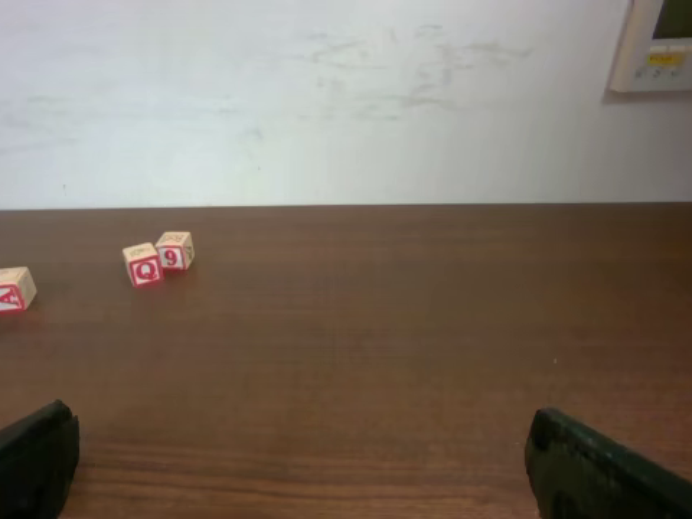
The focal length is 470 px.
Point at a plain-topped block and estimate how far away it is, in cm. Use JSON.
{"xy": [10, 290], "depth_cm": 42.1}
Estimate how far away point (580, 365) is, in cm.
34.9
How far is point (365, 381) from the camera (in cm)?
34.2
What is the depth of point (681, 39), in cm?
49.8
